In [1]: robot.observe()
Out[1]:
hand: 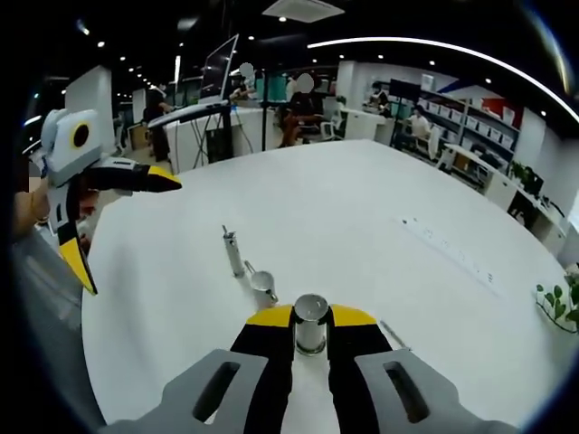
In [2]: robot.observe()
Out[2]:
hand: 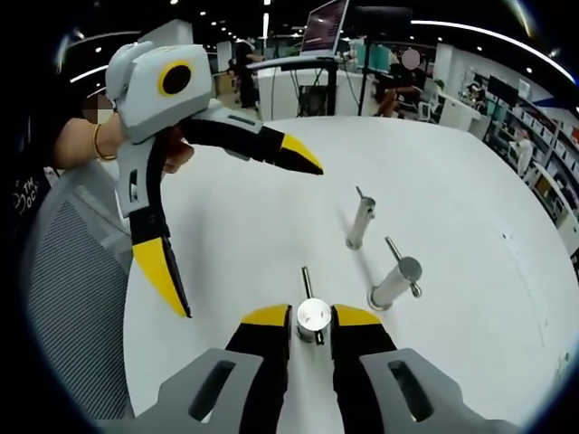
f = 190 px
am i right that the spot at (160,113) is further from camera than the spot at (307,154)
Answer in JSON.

{"answer": false}

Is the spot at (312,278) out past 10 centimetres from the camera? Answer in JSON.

{"answer": true}

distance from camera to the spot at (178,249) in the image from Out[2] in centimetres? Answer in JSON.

{"answer_cm": 19.5}

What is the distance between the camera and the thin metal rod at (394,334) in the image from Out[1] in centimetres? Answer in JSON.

{"answer_cm": 16.6}

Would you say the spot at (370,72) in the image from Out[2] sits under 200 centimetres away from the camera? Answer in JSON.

{"answer": true}

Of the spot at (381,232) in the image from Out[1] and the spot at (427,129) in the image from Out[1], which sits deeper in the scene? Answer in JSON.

{"answer": "spot at (427,129) in the image from Out[1]"}

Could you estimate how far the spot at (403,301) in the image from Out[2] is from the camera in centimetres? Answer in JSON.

{"answer_cm": 15.6}

